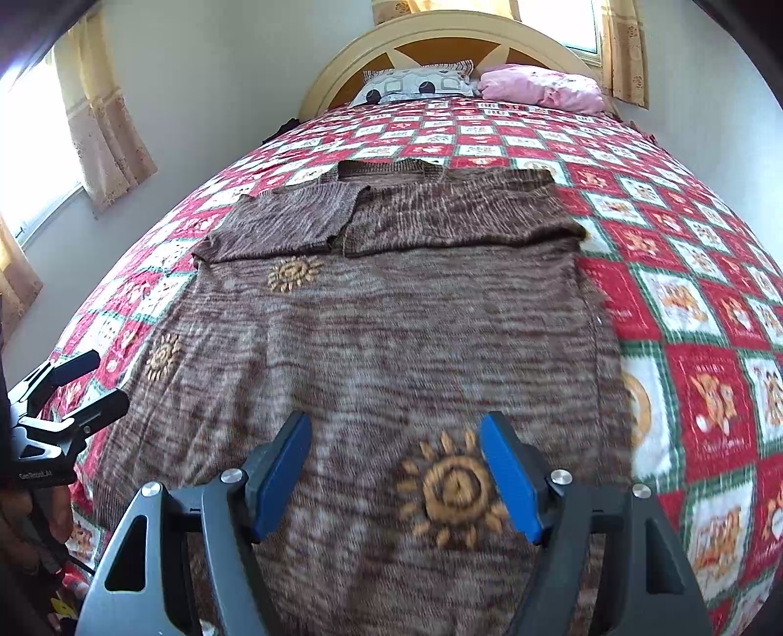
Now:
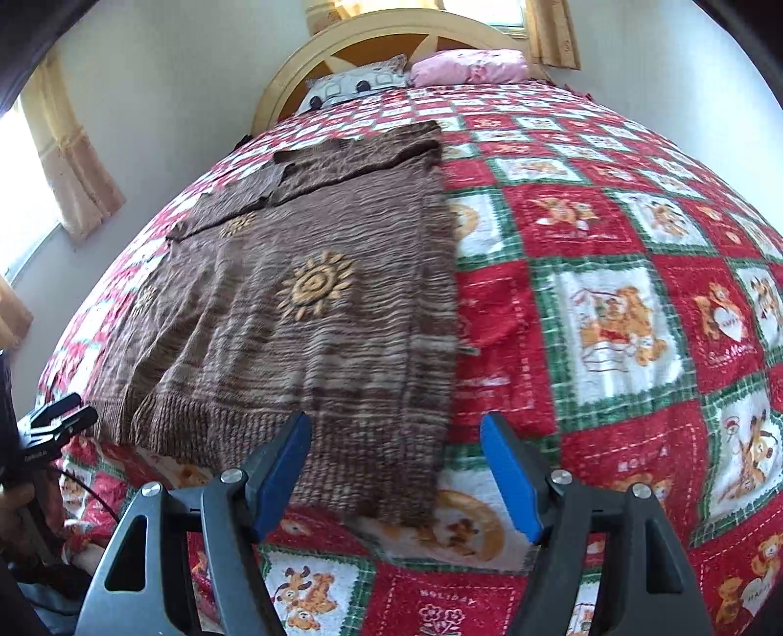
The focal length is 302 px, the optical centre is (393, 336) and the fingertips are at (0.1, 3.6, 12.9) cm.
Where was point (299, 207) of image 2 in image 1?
[394, 281]
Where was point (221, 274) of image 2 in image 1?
[287, 394]
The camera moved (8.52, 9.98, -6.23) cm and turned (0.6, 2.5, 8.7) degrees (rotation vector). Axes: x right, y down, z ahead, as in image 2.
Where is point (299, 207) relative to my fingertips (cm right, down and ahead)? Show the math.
Same point in image 1: (394, 281)
Lens distortion: too large to triangulate
Depth by eye ≈ 28.5 cm
Right of the camera ≈ -9.9 cm
Down from the camera ≈ -13.6 cm
From the fingertips = (right, down, depth) - fingertips = (-9.9, -13.6, 28.5) - (0.1, 3.6, 12.9) = (-10.0, -17.2, 15.6) cm
Between the fingers? no
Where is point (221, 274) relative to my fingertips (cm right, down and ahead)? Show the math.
Same point in image 1: (287, 394)
Lens distortion: too large to triangulate
Depth by eye ≈ 22.6 cm
Right of the camera ≈ -14.9 cm
Down from the camera ≈ -5.3 cm
From the fingertips = (right, down, depth) - fingertips = (-14.9, -5.3, 22.6) - (0.1, 3.6, 12.9) = (-15.0, -8.9, 9.7) cm
Between the fingers? no
